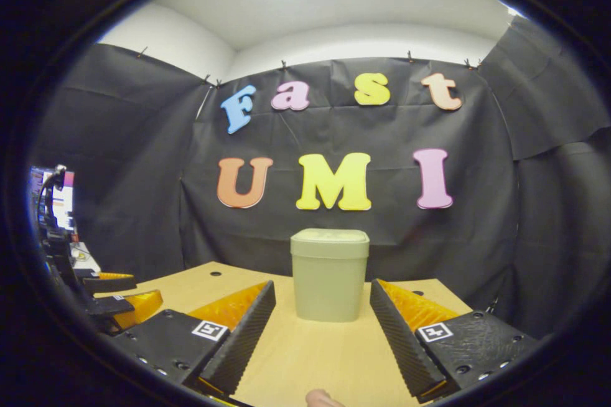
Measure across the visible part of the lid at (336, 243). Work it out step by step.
True size ≈ 19.0 cm
Edge pixels: (290, 243), (368, 243)
Apparent size = 368 - 290 = 78 px
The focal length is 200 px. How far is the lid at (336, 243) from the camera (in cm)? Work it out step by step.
Distance = focal length · true size / apparent size = 200 · 19.0 / 78 = 48.7 cm
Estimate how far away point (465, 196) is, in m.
0.720
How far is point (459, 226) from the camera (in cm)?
72.4
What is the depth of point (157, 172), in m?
0.750
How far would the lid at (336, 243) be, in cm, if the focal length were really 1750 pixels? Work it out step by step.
Distance = focal length · true size / apparent size = 1750 · 19.0 / 78 = 426.3 cm
